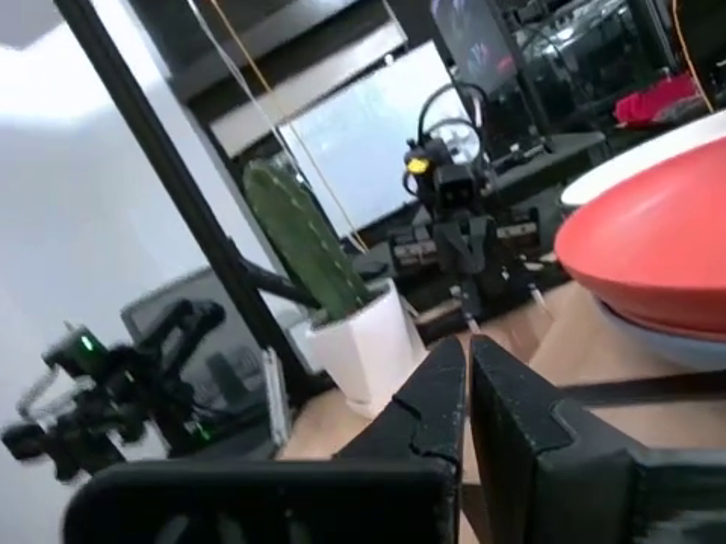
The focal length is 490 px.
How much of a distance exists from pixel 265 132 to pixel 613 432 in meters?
4.18

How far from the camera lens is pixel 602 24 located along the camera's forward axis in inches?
127.43

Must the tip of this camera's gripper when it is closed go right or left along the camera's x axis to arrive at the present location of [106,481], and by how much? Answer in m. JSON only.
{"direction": "left", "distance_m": 0.041}

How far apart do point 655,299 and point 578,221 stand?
9.8 cm

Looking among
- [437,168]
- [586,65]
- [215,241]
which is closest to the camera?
[437,168]

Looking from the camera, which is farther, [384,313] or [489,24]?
[489,24]

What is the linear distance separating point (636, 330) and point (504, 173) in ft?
3.39

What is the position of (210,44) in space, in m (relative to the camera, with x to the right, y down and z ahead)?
(-1.148, -1.740, 3.867)

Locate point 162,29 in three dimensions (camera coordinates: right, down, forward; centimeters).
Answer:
(-153.1, -187.3, 393.9)

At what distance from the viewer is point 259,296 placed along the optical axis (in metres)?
0.82

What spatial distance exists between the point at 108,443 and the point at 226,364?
1648 millimetres

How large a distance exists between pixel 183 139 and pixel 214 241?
3.47 m

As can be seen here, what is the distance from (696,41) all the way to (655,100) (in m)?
0.51

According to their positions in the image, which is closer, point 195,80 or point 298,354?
point 298,354

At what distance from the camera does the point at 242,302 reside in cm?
81.7

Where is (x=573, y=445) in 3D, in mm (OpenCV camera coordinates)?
(26, 21, 58)

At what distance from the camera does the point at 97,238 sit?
8.193 feet

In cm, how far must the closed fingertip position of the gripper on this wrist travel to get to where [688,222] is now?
18.2

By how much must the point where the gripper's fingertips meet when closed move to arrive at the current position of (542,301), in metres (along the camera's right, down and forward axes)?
(0.246, 0.025, 0.600)

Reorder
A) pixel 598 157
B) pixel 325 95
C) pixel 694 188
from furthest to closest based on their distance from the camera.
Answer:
pixel 325 95 > pixel 598 157 > pixel 694 188

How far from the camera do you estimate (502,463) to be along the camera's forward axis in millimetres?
71

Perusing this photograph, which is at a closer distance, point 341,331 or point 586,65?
point 341,331

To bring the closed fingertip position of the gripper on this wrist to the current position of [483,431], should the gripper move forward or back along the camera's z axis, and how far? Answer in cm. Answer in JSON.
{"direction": "back", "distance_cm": 2.4}

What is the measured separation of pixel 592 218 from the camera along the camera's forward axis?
22.8 centimetres

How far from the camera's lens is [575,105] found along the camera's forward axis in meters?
3.44

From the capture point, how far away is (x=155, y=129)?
76.9cm

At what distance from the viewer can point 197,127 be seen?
4.03m
